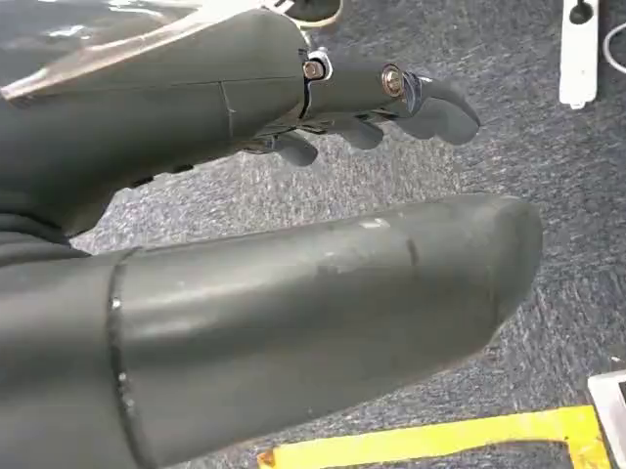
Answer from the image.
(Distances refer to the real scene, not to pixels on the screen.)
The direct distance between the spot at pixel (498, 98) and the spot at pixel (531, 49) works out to 124 millimetres.
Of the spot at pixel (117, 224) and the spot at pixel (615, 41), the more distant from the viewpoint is the spot at pixel (117, 224).
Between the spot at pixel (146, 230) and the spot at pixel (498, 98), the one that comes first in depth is the spot at pixel (498, 98).
